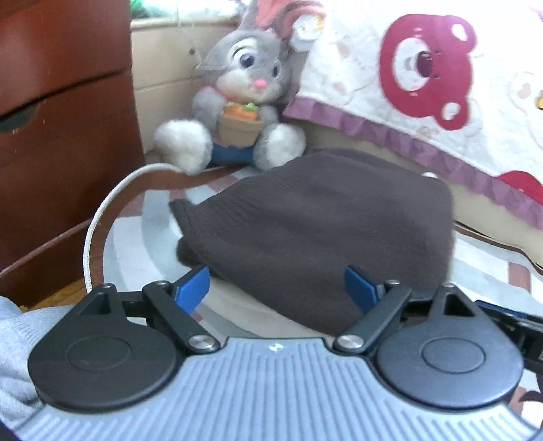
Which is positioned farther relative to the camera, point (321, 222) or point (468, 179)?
point (468, 179)

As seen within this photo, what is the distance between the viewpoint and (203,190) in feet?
1.69

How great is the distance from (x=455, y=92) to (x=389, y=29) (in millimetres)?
188

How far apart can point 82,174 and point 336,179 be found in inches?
13.46

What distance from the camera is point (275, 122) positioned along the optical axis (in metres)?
0.55

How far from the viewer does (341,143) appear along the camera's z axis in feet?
1.86

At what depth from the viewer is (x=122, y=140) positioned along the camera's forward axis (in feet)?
1.01

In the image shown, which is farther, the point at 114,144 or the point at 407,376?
the point at 114,144

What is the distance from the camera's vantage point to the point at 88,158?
0.894 ft

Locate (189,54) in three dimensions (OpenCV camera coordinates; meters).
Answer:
(-0.220, -0.410, 0.531)

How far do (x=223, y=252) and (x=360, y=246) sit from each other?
11.6 cm

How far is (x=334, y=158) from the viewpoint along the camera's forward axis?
0.35 meters

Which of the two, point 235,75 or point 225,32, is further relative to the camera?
point 225,32

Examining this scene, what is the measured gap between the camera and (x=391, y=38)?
0.39m

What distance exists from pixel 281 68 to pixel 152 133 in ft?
1.16

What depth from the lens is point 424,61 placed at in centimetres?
36.8

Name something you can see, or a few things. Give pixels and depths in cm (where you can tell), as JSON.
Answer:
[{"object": "wooden drawer chest", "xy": [61, 111]}, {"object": "bear-print quilt", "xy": [424, 85], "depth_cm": 39.0}, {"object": "brown knit garment", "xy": [322, 230], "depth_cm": 22.3}, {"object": "plush rabbit", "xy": [238, 99], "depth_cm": 49.9}]

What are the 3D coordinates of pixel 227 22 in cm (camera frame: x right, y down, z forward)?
(-13.5, -54.0, 55.4)
